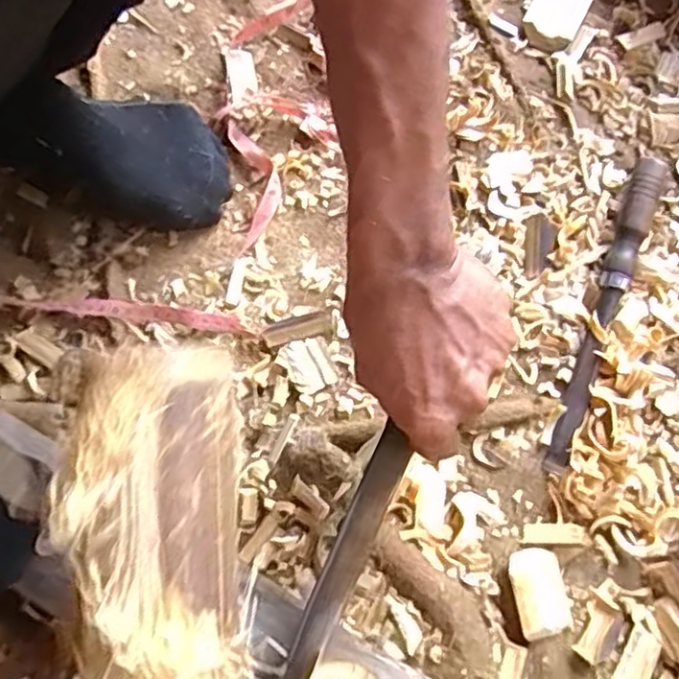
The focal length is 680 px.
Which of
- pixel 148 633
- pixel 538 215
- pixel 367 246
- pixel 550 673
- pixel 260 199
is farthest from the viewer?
pixel 260 199

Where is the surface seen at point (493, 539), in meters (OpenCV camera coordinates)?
(0.106, 0.131, 0.472)

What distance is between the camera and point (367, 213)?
33.8cm

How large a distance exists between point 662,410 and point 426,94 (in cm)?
29.4

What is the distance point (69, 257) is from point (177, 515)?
32.8 centimetres

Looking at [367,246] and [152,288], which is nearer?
[367,246]

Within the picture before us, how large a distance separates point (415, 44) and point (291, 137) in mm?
272

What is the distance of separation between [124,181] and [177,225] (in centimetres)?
5.1

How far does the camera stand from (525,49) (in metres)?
0.54

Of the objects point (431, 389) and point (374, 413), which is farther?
point (374, 413)

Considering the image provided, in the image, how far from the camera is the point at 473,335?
1.203 feet

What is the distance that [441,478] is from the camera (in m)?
0.48

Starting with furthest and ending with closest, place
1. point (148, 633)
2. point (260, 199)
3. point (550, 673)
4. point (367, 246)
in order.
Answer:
point (260, 199), point (550, 673), point (367, 246), point (148, 633)

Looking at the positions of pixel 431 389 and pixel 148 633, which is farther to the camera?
pixel 431 389

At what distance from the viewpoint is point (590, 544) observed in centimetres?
45.7

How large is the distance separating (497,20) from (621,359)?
1.020ft

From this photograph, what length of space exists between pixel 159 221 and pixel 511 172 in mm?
280

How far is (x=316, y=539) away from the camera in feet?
1.61

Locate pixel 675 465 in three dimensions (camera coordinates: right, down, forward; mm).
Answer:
(231, 86, 454)

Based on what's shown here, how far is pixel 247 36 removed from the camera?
1.910 feet

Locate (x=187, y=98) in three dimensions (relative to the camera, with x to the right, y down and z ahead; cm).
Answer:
(-12.9, -20.8, 58.1)

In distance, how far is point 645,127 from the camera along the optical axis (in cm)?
50.7

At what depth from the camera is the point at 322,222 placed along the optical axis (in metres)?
0.54
